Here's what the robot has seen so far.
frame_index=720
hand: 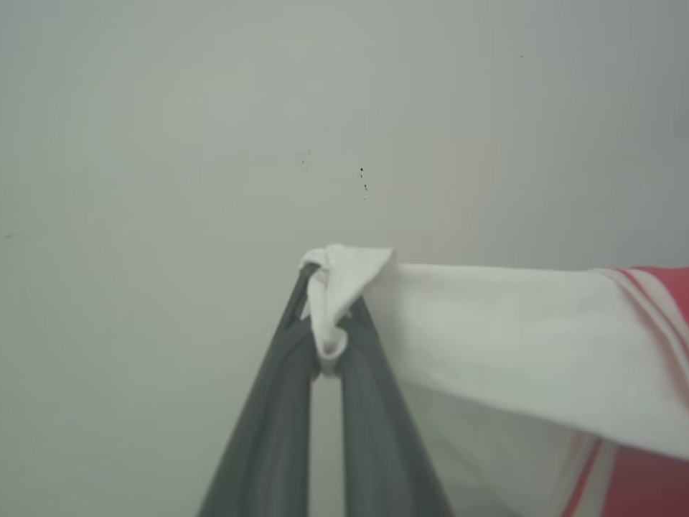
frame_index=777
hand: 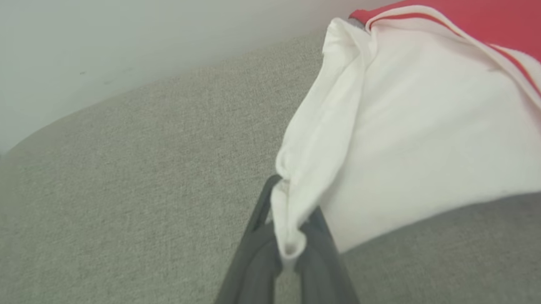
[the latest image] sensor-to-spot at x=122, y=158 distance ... 25.7 centimeters
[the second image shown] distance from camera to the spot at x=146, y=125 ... 27.5 centimeters
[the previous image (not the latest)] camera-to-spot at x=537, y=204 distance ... 58.5 centimeters
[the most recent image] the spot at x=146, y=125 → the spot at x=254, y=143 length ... 11.3 centimeters
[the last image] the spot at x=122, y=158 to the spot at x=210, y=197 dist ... 10.1 centimeters
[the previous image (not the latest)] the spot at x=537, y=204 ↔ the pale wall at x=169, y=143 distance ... 58.7 centimeters
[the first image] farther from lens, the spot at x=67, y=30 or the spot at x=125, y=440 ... the spot at x=125, y=440
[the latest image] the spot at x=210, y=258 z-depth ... 17.5 centimeters
